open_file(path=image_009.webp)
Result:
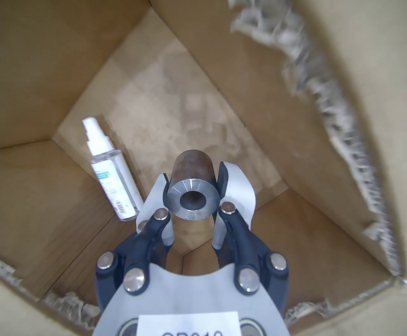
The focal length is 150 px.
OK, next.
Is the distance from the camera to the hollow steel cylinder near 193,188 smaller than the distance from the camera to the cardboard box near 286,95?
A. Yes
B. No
B

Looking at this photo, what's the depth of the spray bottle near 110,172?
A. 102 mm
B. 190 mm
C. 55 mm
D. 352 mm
B

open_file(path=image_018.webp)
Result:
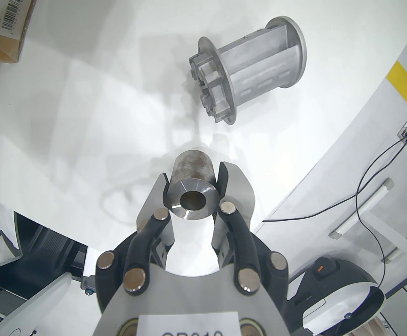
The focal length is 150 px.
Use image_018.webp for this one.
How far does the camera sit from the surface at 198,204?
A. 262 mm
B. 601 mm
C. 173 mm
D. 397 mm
C

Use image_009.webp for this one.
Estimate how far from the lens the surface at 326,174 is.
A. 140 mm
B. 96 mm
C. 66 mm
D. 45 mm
B

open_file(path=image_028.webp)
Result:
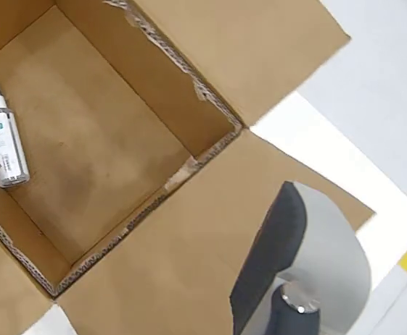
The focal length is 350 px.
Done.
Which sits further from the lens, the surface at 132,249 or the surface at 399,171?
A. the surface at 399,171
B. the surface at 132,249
A

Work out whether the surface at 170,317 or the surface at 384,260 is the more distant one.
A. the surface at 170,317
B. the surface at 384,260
B

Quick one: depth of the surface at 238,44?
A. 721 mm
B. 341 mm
B

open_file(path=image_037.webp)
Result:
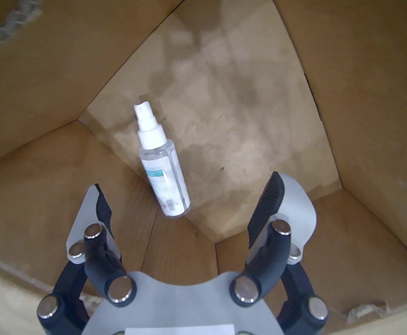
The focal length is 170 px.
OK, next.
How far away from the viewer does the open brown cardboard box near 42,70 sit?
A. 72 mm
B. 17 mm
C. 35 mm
A

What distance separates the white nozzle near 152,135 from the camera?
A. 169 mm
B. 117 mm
A

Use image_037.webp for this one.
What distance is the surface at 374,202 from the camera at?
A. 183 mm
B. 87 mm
A

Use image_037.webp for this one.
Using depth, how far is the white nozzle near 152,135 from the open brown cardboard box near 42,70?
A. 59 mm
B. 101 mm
B

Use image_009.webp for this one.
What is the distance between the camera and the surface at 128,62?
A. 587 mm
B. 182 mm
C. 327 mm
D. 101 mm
B

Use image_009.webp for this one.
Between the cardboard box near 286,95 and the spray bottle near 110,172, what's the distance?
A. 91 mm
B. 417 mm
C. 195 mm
C

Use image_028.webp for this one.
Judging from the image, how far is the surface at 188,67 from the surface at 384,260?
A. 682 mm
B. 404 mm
B

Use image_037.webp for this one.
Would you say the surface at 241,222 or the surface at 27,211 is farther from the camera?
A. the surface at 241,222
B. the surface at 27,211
A

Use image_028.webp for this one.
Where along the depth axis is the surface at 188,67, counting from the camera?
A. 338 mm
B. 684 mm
A

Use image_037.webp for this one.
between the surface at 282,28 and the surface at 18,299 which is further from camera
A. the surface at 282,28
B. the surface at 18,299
A

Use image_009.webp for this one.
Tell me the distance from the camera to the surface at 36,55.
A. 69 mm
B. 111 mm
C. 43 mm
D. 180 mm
B

